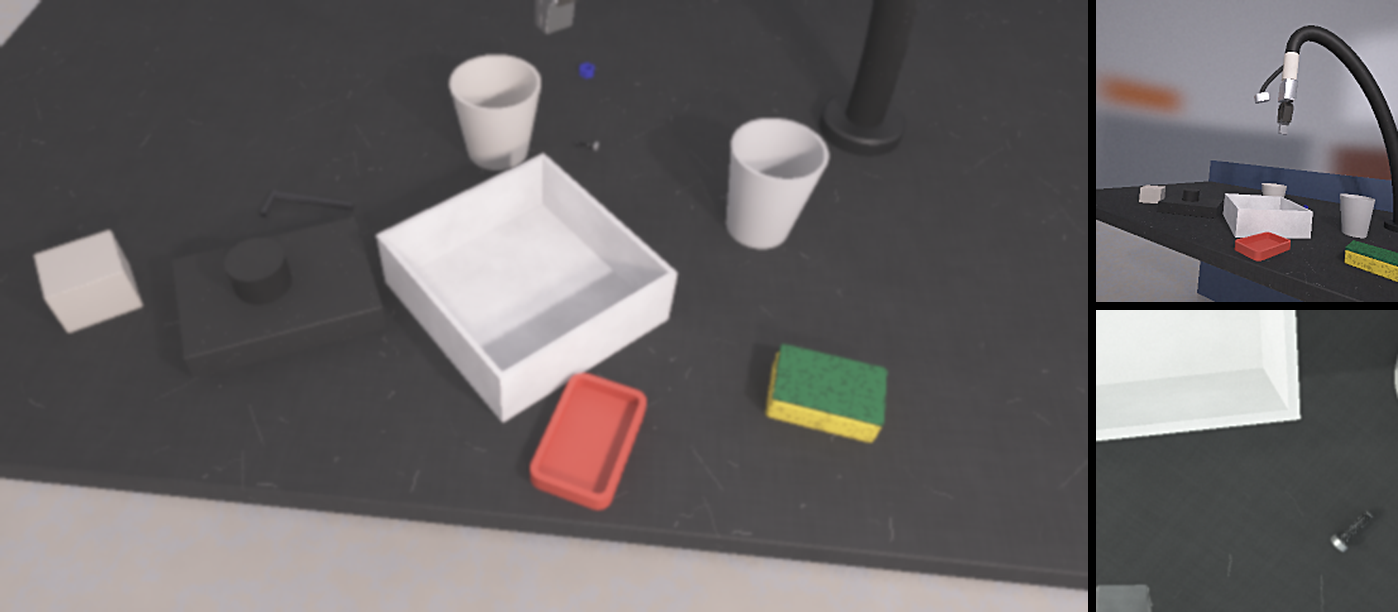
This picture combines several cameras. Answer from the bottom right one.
[request] how far away is the bolt near (1351, 532) from the camera in this shot
[reply] 0.394 m.
[request] In this picture, how far from the camera is pixel (1369, 415)?
[reply] 0.376 m.
[request] What's the straight distance from the bolt near (1351, 532) over to pixel (1129, 540)?
[reply] 0.115 m.
[request] Guess how far pixel (1386, 512) is from the lens.
[reply] 0.399 m.
[request] Compute the norm of the vector from pixel (1326, 446) to pixel (1302, 529).
[reply] 0.048 m.
[request] How far does pixel (1129, 540) lie from the point of view of this shot?
[reply] 0.385 m.
[request] What's the depth of pixel (1302, 529) in this frame?
[reply] 0.396 m.
[request] In this picture, how far from the camera is pixel (1326, 446)?
[reply] 0.379 m.
